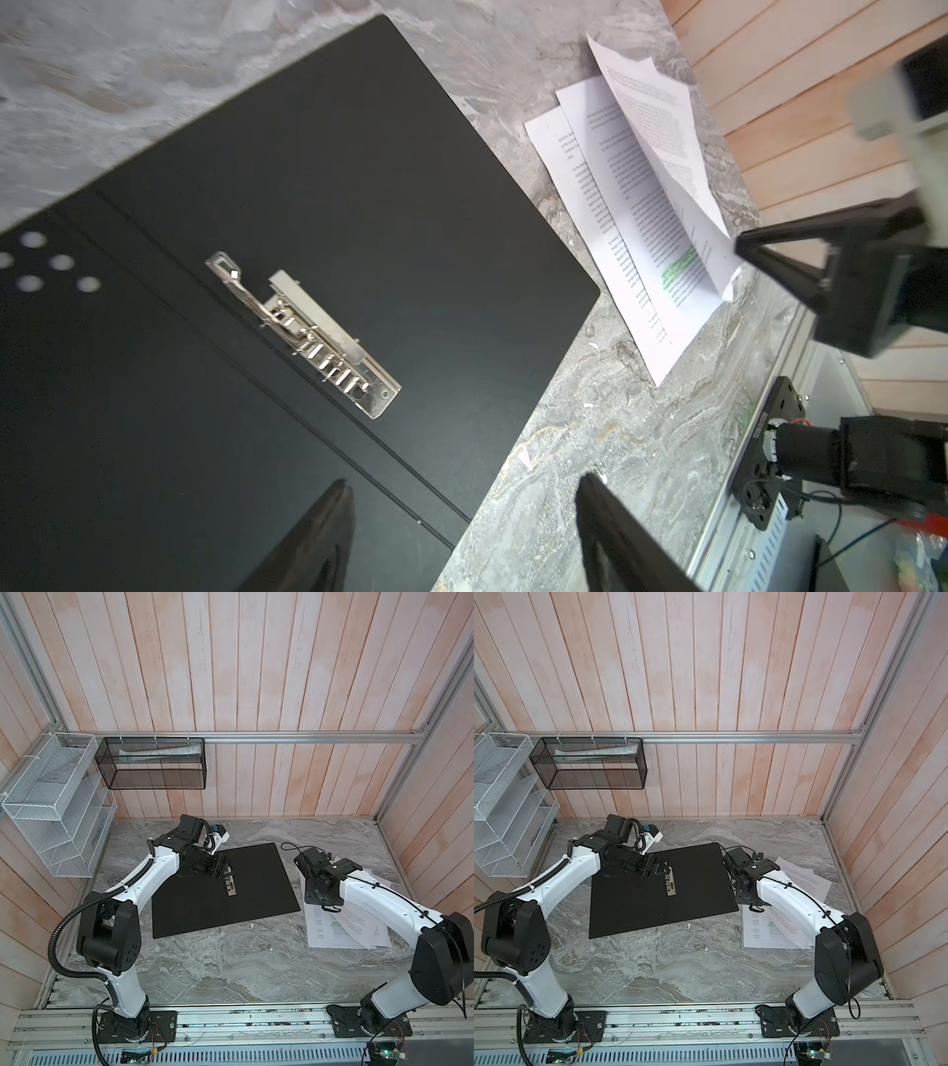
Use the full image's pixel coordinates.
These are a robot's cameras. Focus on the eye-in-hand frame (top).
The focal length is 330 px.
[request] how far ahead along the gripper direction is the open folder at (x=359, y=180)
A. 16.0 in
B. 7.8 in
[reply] B
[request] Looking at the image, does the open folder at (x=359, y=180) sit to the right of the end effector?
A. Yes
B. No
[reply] B
